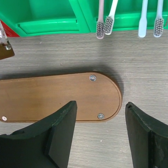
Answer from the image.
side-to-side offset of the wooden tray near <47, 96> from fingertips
10.3 cm left
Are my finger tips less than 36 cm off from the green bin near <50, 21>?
yes
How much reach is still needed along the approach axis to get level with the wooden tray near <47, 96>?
about 8.9 cm
